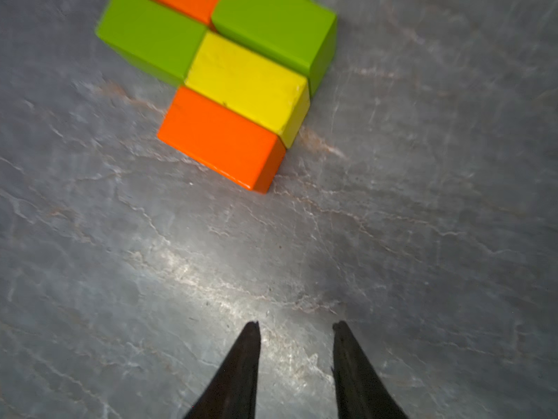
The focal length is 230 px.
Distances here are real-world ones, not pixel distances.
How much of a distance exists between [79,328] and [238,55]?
19.0 centimetres

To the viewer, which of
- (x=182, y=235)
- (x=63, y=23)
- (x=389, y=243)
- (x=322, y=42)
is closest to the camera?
(x=322, y=42)

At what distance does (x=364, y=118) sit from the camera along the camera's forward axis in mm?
138

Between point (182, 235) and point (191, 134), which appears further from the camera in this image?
point (182, 235)

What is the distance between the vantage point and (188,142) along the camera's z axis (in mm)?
123

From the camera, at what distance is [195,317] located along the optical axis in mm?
152

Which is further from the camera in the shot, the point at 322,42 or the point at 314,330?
the point at 314,330

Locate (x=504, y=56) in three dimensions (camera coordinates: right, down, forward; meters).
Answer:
(0.130, -0.083, 0.126)

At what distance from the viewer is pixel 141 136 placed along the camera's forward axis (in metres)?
0.16

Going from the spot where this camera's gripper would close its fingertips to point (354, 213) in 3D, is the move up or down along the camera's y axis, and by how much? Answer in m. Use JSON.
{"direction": "up", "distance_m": 0.046}

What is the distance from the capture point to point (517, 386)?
0.396 feet

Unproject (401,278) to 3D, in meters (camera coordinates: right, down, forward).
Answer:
(0.071, 0.037, 0.132)

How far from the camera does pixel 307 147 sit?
0.468 ft

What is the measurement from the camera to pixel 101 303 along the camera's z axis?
163 millimetres

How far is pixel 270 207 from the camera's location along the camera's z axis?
0.15 m

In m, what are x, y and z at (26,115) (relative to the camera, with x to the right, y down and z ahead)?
(-0.181, -0.063, 0.178)

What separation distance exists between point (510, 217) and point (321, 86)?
129mm

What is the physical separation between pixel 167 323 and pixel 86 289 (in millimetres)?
61

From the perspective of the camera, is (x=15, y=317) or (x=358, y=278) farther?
(x=15, y=317)

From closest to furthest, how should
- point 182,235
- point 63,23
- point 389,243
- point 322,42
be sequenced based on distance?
point 322,42, point 389,243, point 182,235, point 63,23

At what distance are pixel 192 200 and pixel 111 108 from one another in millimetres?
85

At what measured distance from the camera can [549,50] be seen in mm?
122

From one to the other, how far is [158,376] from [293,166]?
15.0 centimetres

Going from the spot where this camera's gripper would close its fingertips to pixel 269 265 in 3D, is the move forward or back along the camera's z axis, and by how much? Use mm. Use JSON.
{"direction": "forward", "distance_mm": 49}

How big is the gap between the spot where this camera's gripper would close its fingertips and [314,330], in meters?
0.05

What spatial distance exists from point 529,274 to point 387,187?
3.43 inches

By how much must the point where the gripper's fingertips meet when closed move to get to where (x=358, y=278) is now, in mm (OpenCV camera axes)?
(41, -11, 40)
